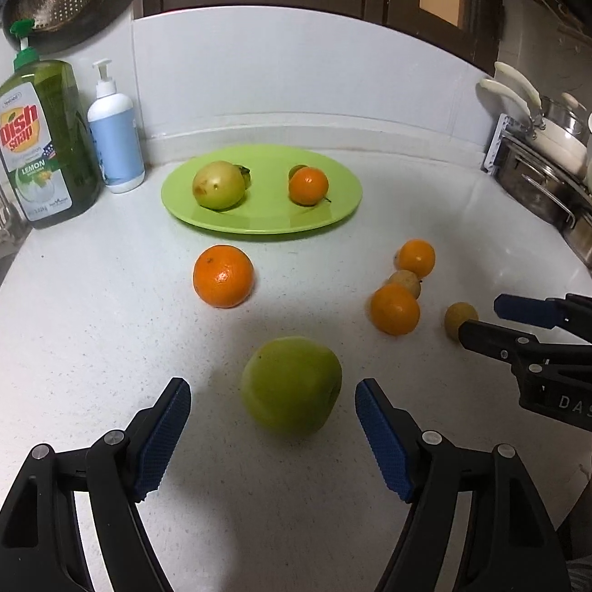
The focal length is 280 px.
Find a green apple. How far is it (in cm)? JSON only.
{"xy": [293, 377], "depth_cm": 11.3}
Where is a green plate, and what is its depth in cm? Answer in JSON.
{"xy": [267, 210], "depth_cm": 26.2}
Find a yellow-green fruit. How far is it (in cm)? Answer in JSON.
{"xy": [459, 313], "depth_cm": 16.7}
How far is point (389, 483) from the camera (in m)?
0.07
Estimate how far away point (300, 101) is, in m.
0.34
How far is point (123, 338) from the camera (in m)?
0.17
